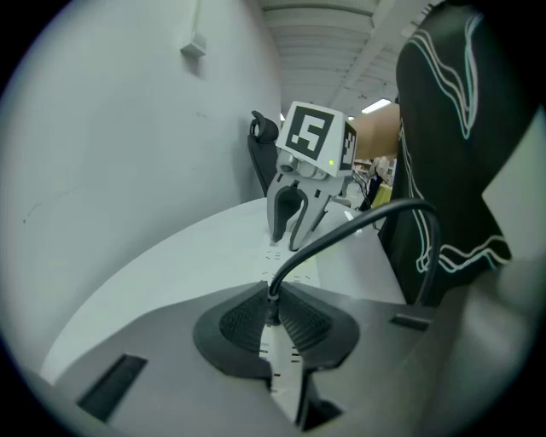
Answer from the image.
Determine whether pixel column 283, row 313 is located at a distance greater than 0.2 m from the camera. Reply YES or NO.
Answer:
NO
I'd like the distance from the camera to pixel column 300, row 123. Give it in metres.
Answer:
Around 0.123 m
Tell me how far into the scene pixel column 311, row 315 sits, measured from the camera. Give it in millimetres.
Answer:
Around 62 mm
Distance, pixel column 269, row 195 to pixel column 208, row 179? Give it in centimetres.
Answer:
Around 36.2 cm
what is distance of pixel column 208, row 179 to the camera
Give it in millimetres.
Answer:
Around 456 mm
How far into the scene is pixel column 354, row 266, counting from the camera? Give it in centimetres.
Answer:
Around 20.4 cm
